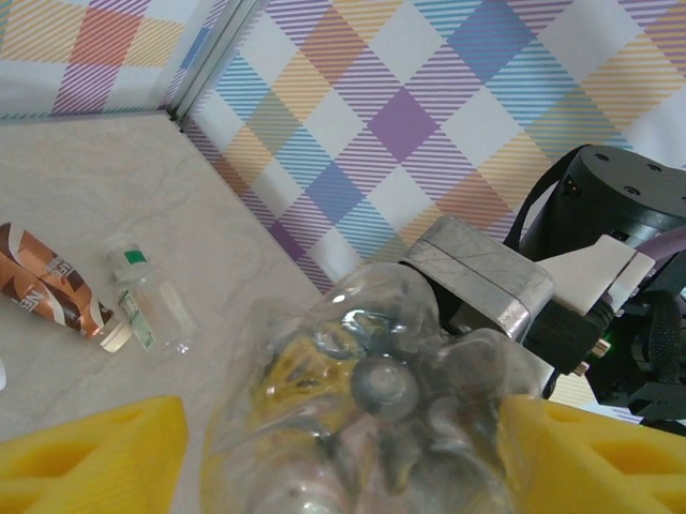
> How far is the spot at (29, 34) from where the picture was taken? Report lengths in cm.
50.2 cm
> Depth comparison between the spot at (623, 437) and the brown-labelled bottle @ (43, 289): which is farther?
the brown-labelled bottle @ (43, 289)
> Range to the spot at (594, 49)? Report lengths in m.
0.558 m
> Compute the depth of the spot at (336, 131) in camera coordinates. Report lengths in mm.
741 mm
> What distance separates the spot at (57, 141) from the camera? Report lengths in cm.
58.1 cm
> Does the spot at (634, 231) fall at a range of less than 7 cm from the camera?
no
